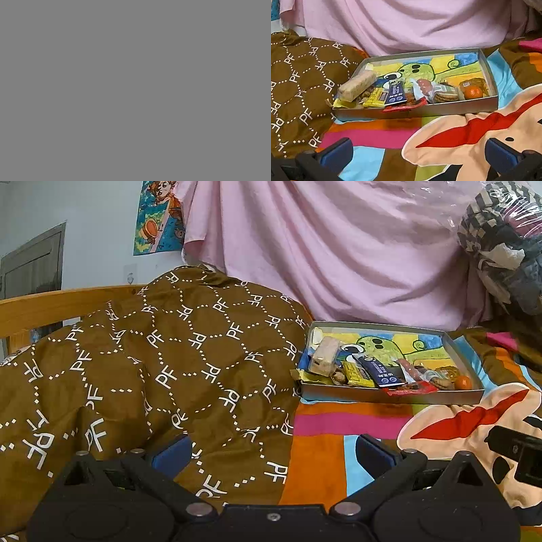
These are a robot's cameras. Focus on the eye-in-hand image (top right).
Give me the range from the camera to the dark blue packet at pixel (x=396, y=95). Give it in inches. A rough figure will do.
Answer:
17
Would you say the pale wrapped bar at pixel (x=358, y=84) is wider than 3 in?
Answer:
No
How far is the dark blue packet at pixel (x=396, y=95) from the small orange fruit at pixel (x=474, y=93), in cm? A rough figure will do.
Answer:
16
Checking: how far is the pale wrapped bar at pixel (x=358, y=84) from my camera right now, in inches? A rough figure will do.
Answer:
18
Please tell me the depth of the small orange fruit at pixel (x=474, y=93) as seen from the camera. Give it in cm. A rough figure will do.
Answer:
38
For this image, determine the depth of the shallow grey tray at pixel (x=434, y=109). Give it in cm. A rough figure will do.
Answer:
39
